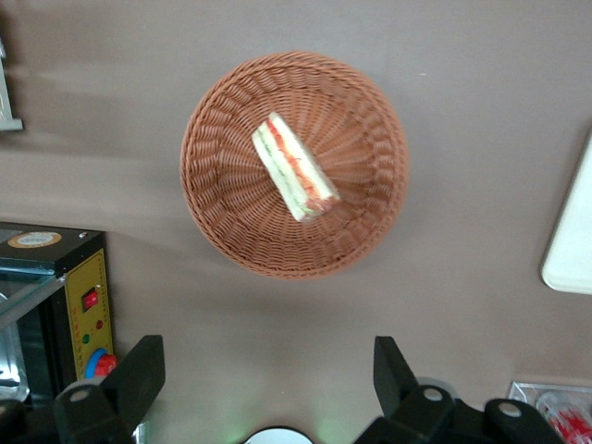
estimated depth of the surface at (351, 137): 485 millimeters
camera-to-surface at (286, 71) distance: 435 millimeters
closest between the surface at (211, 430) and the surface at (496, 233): The surface at (496, 233)
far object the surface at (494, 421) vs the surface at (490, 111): The surface at (490, 111)
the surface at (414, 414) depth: 96 millimeters
